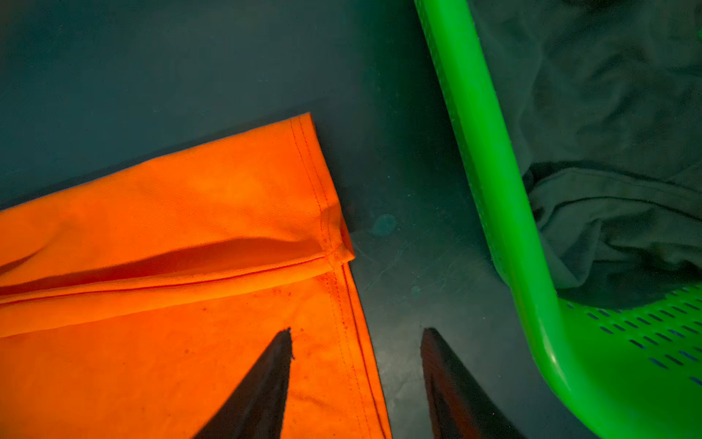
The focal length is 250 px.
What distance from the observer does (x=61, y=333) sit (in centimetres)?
18.7

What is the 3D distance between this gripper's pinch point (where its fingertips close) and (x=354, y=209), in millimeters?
111

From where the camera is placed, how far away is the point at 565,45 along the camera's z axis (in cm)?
15.9

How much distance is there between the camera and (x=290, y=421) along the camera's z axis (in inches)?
7.38

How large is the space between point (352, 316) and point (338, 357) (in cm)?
3.1

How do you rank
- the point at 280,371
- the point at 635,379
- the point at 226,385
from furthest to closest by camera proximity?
1. the point at 226,385
2. the point at 635,379
3. the point at 280,371

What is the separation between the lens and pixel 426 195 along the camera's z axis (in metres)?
0.194

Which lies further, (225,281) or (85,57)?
(85,57)

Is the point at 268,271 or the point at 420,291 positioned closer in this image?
the point at 268,271

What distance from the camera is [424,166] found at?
19.4 cm

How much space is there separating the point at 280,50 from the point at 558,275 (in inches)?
9.54

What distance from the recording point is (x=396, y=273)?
19.3cm

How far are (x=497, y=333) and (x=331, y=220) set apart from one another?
0.499 feet

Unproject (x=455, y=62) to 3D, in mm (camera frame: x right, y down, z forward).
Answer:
(42, -55, 100)

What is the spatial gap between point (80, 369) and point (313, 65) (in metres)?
0.283

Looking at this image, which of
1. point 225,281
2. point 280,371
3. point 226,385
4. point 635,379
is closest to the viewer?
point 280,371

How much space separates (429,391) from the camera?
0.088 meters

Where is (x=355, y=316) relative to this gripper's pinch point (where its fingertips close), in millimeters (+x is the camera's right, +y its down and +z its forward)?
(4, 29, 97)

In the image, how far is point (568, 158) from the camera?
0.156 metres

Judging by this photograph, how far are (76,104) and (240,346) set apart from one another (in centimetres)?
22.4

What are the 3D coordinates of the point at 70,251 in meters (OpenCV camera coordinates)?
(-0.215, 0.033, 0.188)

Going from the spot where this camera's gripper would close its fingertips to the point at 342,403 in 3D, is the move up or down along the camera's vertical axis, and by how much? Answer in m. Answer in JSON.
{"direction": "down", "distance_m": 0.091}

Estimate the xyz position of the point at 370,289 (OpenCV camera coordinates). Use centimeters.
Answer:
(1.5, 6.1, 19.3)

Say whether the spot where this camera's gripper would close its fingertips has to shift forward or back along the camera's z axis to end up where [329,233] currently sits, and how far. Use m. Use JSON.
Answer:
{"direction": "forward", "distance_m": 0.079}

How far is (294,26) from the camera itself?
197 mm

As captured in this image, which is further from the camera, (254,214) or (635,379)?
(254,214)

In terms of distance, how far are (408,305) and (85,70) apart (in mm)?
312
